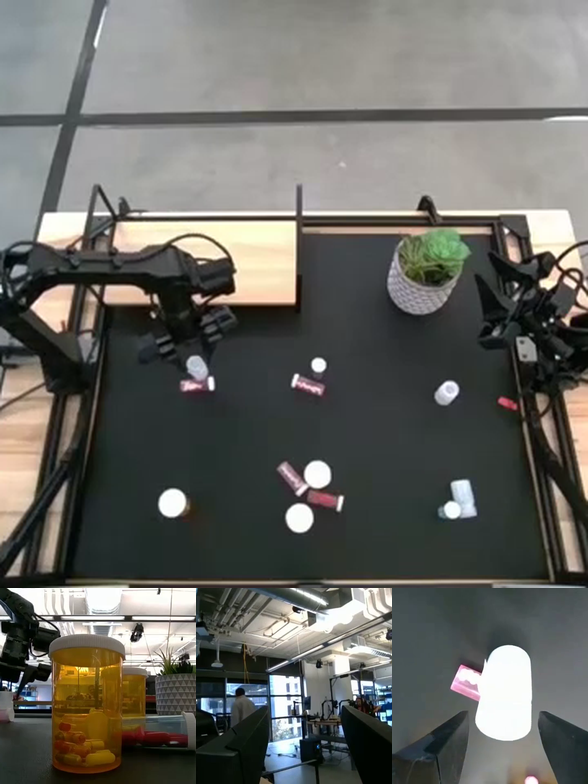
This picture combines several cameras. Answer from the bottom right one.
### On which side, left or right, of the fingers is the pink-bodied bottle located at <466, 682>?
Left.

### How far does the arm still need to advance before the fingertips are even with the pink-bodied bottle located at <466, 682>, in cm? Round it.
~4cm.

